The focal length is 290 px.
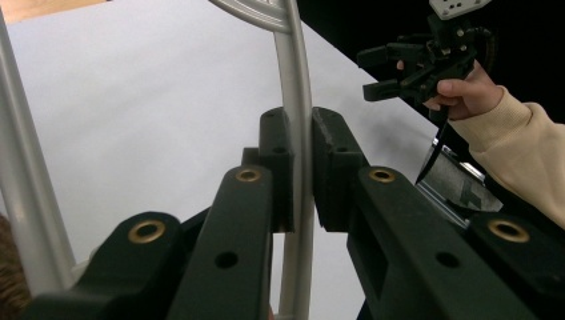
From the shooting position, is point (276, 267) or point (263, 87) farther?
point (263, 87)

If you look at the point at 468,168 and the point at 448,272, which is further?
the point at 468,168

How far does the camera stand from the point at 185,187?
29.8 cm

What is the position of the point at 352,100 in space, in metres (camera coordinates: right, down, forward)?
(0.118, -0.101, 0.489)

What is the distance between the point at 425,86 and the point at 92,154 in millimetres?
362

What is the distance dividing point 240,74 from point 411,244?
400 millimetres

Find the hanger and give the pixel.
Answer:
[297,112]

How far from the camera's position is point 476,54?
0.337 meters

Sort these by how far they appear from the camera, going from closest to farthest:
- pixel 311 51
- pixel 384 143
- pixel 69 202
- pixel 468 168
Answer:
pixel 69 202, pixel 384 143, pixel 311 51, pixel 468 168

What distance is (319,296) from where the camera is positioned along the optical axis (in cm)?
29.0

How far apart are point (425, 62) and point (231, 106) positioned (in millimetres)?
259

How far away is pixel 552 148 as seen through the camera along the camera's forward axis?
359 mm

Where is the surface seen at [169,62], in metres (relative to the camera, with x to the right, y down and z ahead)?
(-0.148, -0.129, 0.379)

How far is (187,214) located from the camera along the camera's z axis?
0.930 ft

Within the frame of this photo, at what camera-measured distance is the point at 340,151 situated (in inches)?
3.31

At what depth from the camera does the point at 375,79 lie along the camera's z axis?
55.4 cm

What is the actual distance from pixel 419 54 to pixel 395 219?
0.384 meters

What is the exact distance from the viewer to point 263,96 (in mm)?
412
